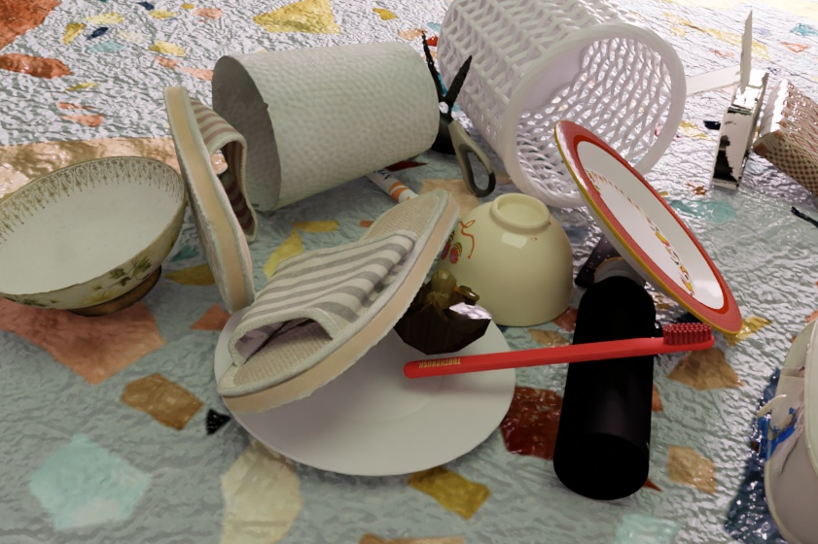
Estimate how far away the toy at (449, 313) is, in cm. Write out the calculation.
Opposite edges: (469, 288), (419, 351)
True span ≈ 5.8 cm
Span in pixels = √((469 − 419)² + (351 − 288)²) = 80 px
Focal length ≈ 890 px
Distance from the camera = focal length × true span / span in pixels = 890 × 5.8 / 80 = 64.5 cm
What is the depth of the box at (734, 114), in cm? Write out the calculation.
Opposite edges: (752, 13), (711, 179)
True span ≈ 18.6 cm
Span in pixels = √((752 − 711)² + (179 − 13)²) = 171 px
Distance from the camera = focal length × true span / span in pixels = 890 × 18.6 / 171 = 96.8 cm
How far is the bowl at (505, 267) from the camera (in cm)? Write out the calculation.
Opposite edges: (437, 265), (573, 265)
True span ≈ 11.2 cm
Span in pixels = 573 − 437 = 136 px
Distance from the camera = focal length × true span / span in pixels = 890 × 11.2 / 136 = 73.3 cm
